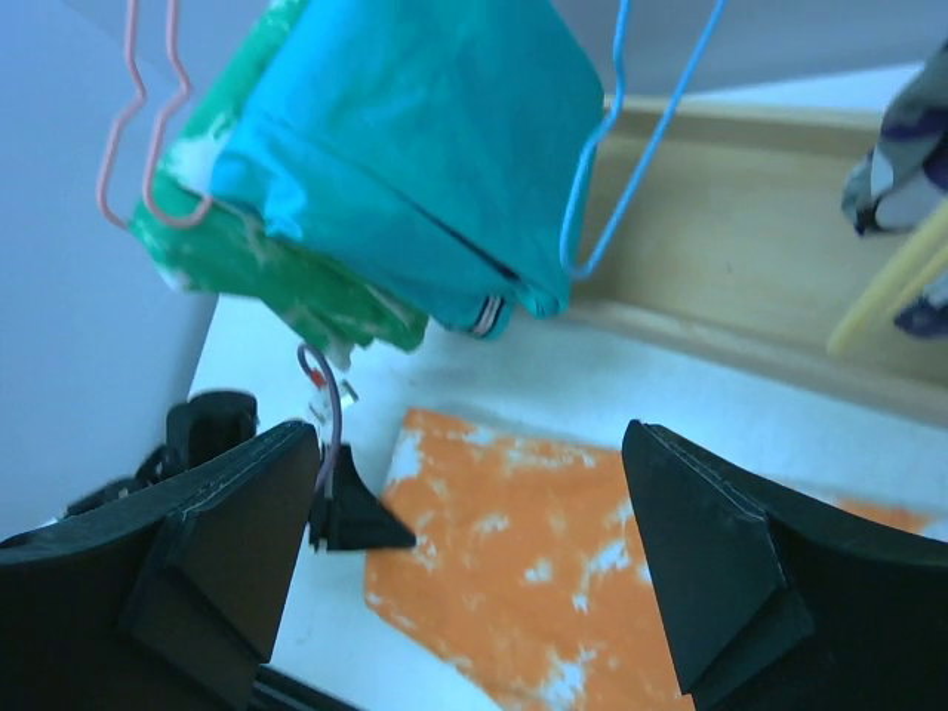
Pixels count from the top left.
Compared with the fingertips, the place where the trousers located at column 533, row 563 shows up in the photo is lower.
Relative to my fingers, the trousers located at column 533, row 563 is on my right.
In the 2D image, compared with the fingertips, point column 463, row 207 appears higher.
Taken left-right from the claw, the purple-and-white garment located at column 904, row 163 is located 17.1 cm to the right.
